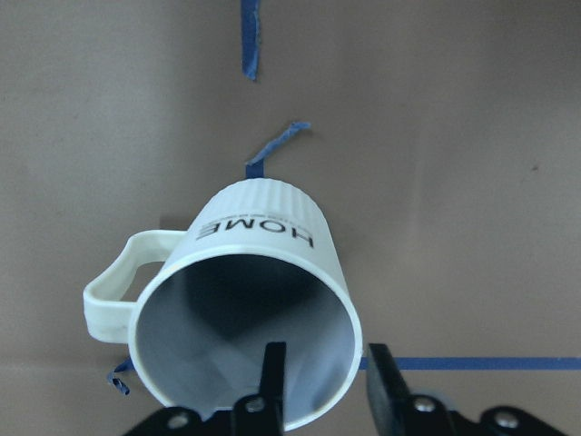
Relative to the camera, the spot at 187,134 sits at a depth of 221 mm.
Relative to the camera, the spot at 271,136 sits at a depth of 222 mm.
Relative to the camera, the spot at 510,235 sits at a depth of 243 mm.
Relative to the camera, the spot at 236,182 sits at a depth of 230 mm.
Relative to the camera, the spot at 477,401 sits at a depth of 287 mm.
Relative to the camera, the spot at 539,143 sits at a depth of 223 mm.
